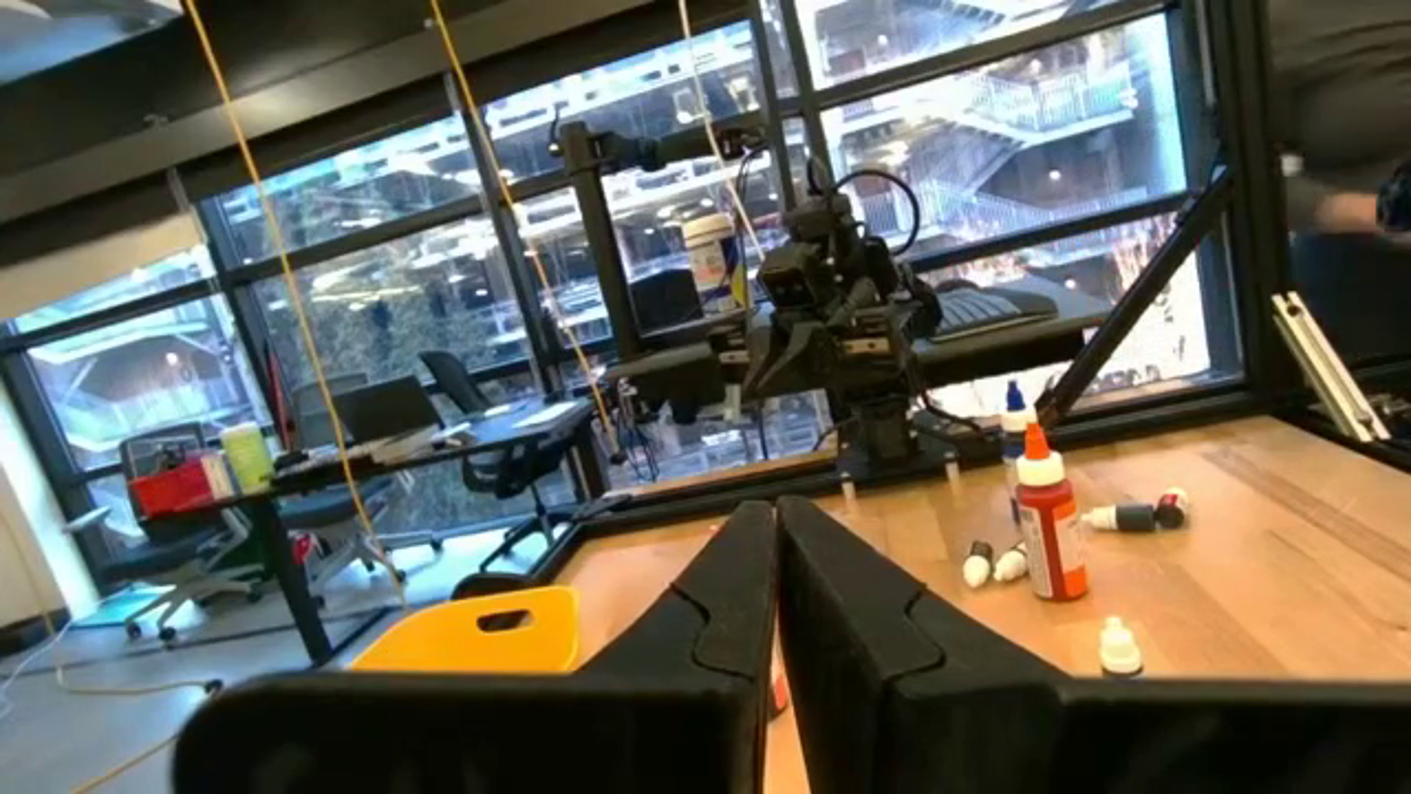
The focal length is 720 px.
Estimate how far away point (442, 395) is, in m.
3.12
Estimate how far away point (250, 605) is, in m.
3.80
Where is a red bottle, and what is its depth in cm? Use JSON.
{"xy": [1046, 488], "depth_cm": 45.1}
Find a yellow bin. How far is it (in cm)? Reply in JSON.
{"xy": [444, 640], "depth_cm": 50.1}
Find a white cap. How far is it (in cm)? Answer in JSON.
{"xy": [1118, 651], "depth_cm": 39.0}
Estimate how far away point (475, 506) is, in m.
3.81
